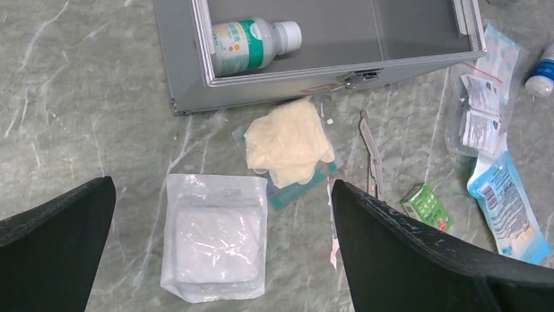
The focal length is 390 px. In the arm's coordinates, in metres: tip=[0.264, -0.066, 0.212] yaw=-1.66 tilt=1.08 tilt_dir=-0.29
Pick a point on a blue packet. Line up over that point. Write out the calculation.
Blue packet: pixel (496, 187)
Going straight down, the gripper lands at: (148, 195)
Offset right in the image ≈ 0.408 m
Offset up in the image ≈ 0.014 m
Image right, in the arm's axes = (cos(yaw), sin(yaw)) = (cos(-1.66), sin(-1.66)) = (-0.089, -0.996)
Image up, in the arm's axes = (-sin(yaw), cos(yaw)) = (0.996, -0.089)
Move = offset right × image right + offset up × image up = 0.408 × (-0.089, -0.996) + 0.014 × (0.996, -0.089) = (-0.022, -0.408) m
Target = tip + move = (0.264, -0.066) + (-0.022, -0.408) = (0.242, -0.474) m
Length of the move = √((-0.022)² + (-0.408)²) = 0.409 m
Lined up before the move (within 0.02 m)? 0.409 ≥ 0.02, so no
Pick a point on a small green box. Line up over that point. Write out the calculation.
Small green box: pixel (421, 205)
Going straight down, the gripper lands at: (148, 195)
Offset right in the image ≈ 0.289 m
Offset up in the image ≈ -0.006 m
Image right, in the arm's axes = (cos(yaw), sin(yaw)) = (cos(-1.66), sin(-1.66)) = (-0.089, -0.996)
Image up, in the arm's axes = (-sin(yaw), cos(yaw)) = (0.996, -0.089)
Move = offset right × image right + offset up × image up = 0.289 × (-0.089, -0.996) + (-0.006) × (0.996, -0.089) = (-0.032, -0.287) m
Target = tip + move = (0.264, -0.066) + (-0.032, -0.287) = (0.232, -0.353) m
Length of the move = √((-0.032)² + (-0.287)²) = 0.289 m
Lined up before the move (within 0.02 m)? 0.289 ≥ 0.02, so no
